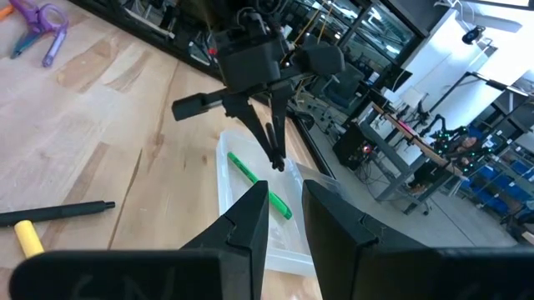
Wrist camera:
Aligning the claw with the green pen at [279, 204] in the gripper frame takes 0.8 cm right and 14.7 cm down.
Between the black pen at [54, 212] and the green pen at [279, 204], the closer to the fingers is the black pen.
